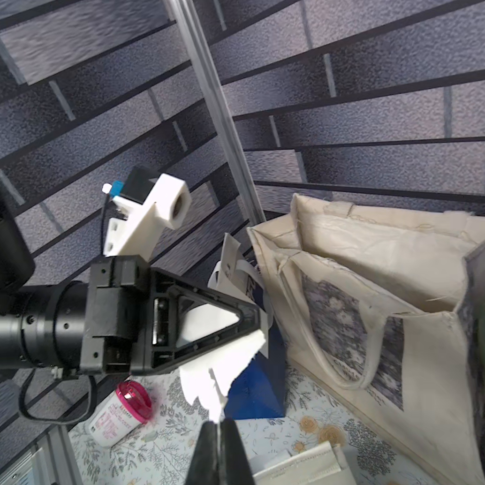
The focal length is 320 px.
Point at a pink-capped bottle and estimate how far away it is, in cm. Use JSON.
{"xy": [118, 415], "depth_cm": 64.1}
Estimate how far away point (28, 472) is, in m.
0.699
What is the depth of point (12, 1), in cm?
55.3
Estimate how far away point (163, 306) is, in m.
0.211
